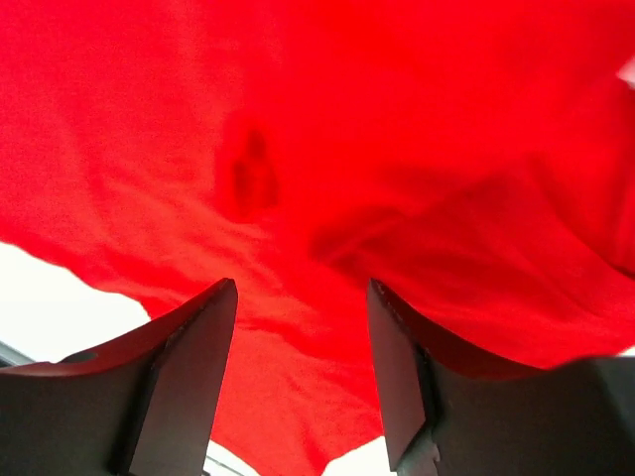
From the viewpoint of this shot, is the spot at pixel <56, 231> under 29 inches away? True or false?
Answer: True
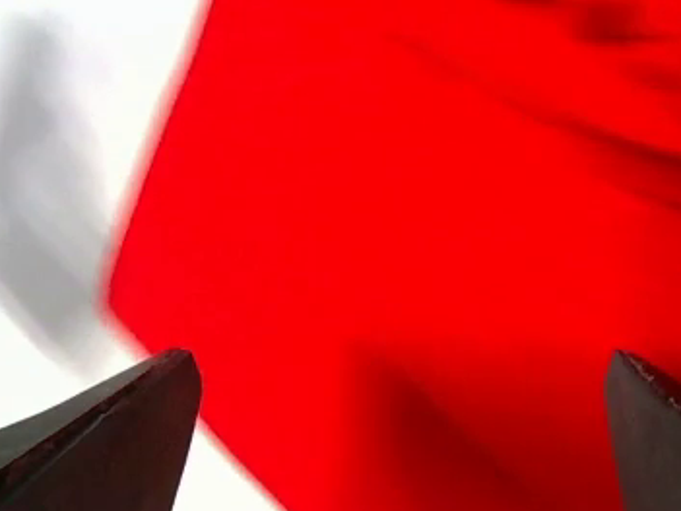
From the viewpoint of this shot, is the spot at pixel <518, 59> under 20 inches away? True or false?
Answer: True
